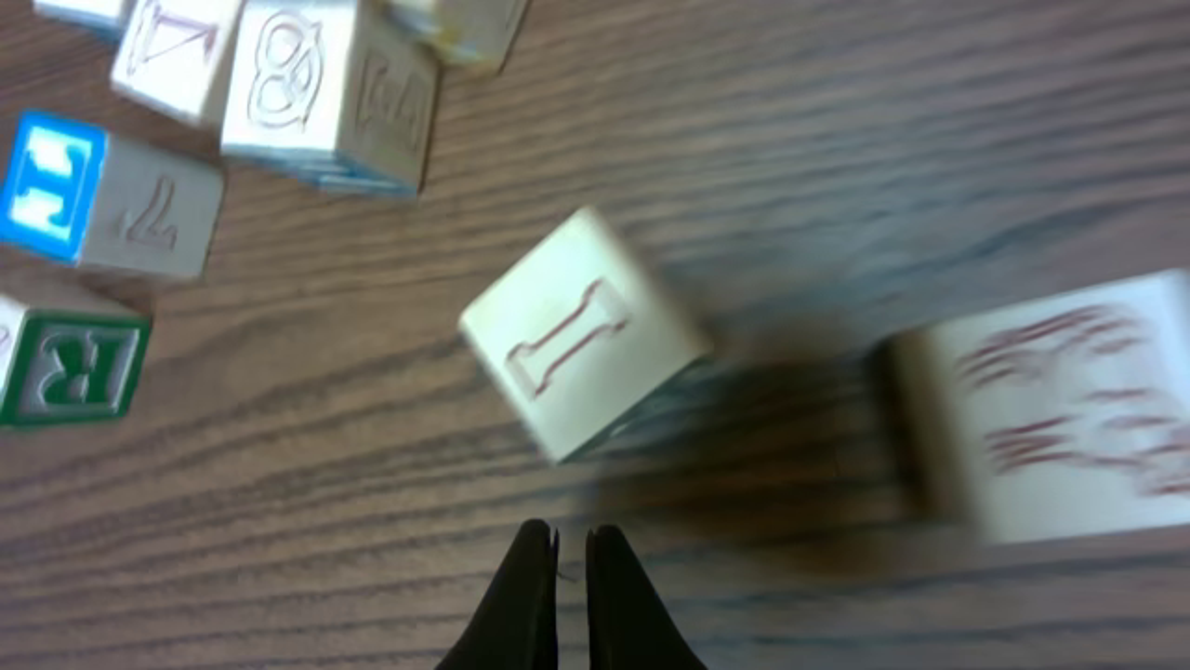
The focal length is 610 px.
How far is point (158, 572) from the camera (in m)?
0.160
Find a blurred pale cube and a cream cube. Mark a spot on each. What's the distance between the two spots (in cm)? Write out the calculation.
Blurred pale cube: pixel (1051, 428), depth ≈ 7.6 cm
Cream cube: pixel (586, 332), depth ≈ 9.5 cm
Offset in the image plane ≈ 6.0 cm
Depth offset = 9.5 - 7.6 = 1.9 cm
Straight-line distance = √(offset in the image plane² + depth offset²) = √(6.0² + 1.9²) = 6.3 cm
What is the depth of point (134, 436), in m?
0.165
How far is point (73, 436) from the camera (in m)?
0.172
